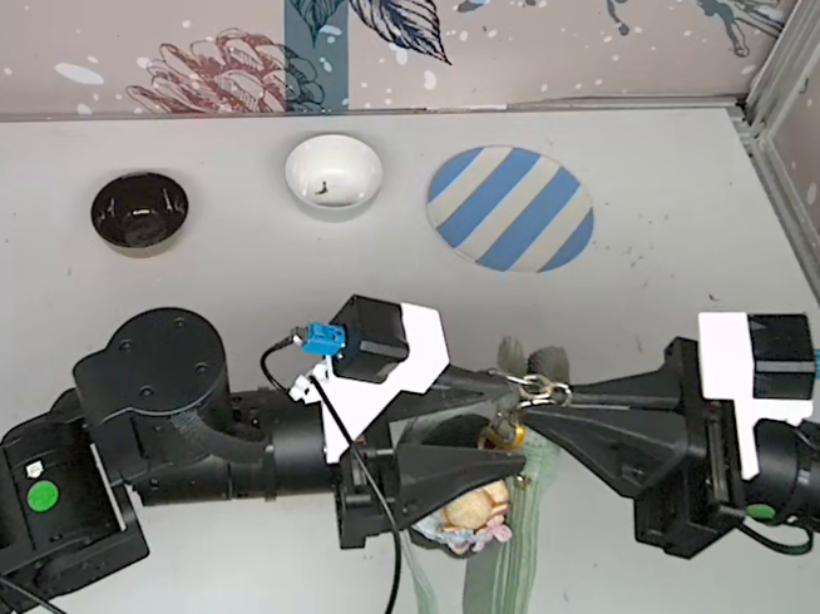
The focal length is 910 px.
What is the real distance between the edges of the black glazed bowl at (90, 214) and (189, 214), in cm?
11.5
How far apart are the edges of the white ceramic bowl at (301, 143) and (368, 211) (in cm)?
11.7
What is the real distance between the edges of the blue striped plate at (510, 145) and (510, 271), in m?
0.181
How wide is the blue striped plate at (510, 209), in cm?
20.6
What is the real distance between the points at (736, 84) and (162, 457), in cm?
111.6
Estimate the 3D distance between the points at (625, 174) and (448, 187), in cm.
23.5
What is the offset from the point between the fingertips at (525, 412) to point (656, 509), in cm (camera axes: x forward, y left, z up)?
-1.2, -6.6, -4.8
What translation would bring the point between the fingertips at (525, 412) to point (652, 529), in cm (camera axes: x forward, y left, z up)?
-1.8, -6.2, -5.7
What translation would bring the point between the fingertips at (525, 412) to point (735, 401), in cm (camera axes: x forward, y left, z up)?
-7.4, -7.7, 2.3
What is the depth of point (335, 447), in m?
0.470
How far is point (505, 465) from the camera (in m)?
0.478
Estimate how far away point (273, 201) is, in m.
1.133
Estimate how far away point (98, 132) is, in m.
1.242
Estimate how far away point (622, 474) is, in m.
0.497
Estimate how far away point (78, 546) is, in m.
0.443
